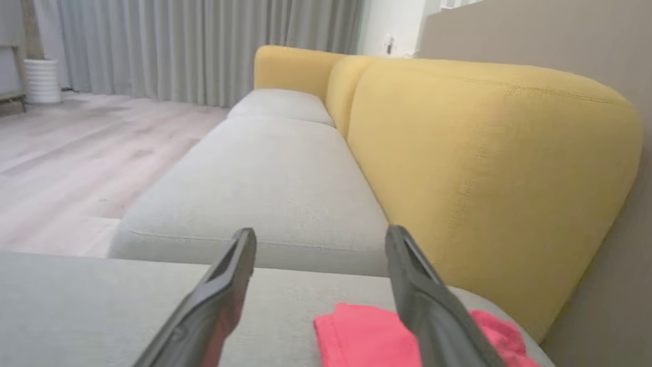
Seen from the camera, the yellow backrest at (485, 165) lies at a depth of 50 centimetres.
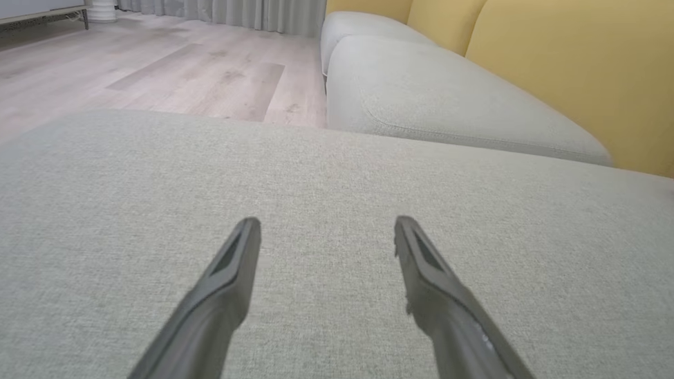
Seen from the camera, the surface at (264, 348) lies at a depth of 18 centimetres.
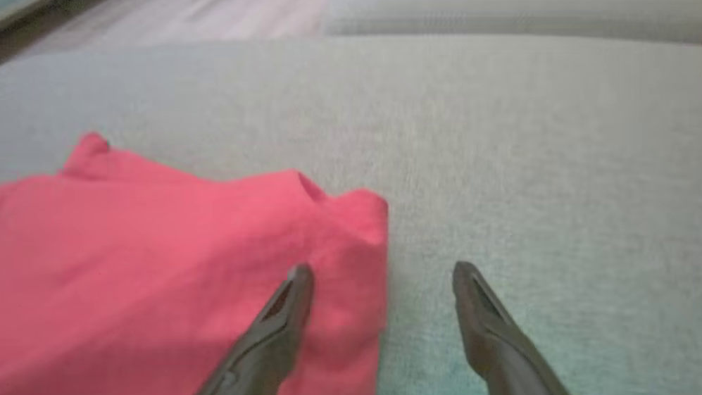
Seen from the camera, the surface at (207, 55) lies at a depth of 34 centimetres.
